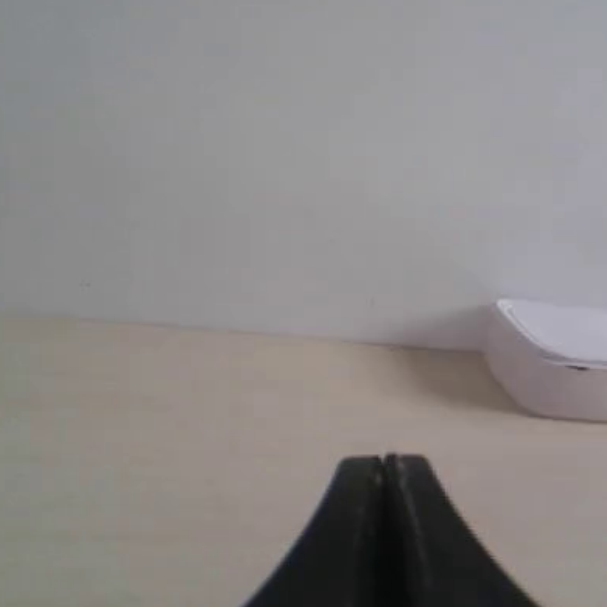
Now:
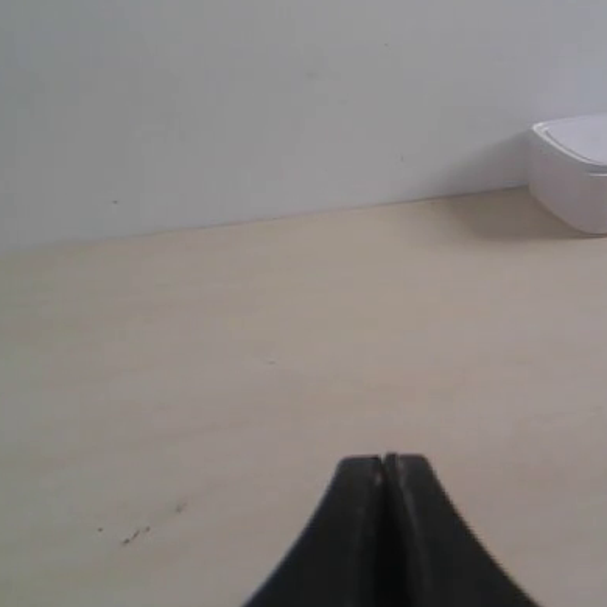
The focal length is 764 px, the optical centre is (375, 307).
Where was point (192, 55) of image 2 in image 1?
[201, 169]
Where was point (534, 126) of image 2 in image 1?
[498, 302]
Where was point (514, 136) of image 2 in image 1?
[477, 306]
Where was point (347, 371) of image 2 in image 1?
[283, 503]
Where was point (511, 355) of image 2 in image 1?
hidden
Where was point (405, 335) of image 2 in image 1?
hidden
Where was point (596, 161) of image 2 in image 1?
[552, 348]
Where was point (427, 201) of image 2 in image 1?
[387, 348]
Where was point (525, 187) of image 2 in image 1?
[480, 355]
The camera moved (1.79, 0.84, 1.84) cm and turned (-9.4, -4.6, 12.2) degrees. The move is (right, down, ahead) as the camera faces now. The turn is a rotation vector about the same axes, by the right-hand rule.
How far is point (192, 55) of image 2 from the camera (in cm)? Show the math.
Same point in image 1: (201, 169)
Lens distortion: small
With the camera's turn undone = (201, 169) rotated by (9.4, 4.6, -12.2) degrees = (219, 74)
Parallax in x = 219 - 192 = 27 px
Pixels from centre = 219 - 375 = -156 px
Depth = (focal length * move right - pixels from centre * move ahead) / parallax = (764 * 1.79 - (-156) * 1.84) / 27 = (1367.56 - (-287.04)) / 27 = 1654.6 / 27 = 61.3 cm
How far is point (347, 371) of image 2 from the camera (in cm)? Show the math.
Same point in image 1: (283, 503)
Lens distortion: small
With the camera's turn undone = (283, 503) rotated by (9.4, 4.6, -12.2) degrees = (375, 382)
Parallax in x = 375 - 347 = 28 px
Pixels from centre = 375 - 375 = 0 px
Depth = (focal length * move right - pixels from centre * move ahead) / parallax = (764 * 1.79 - 0 * 1.84) / 28 = (1367.56 - 0) / 28 = 1367.56 / 28 = 48.8 cm
